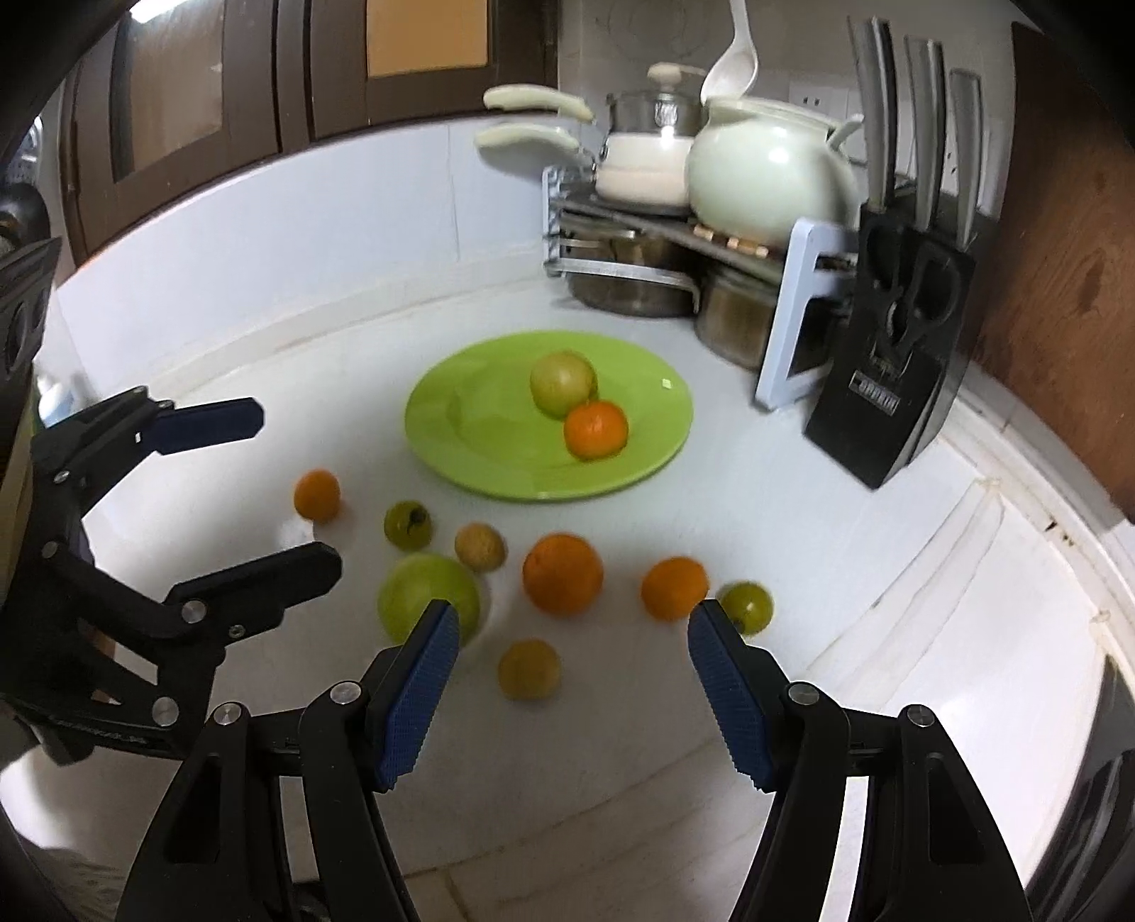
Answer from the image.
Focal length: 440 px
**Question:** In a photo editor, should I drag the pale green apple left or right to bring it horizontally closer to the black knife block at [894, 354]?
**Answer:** Right

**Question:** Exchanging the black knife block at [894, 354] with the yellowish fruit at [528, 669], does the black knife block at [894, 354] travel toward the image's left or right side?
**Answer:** Left

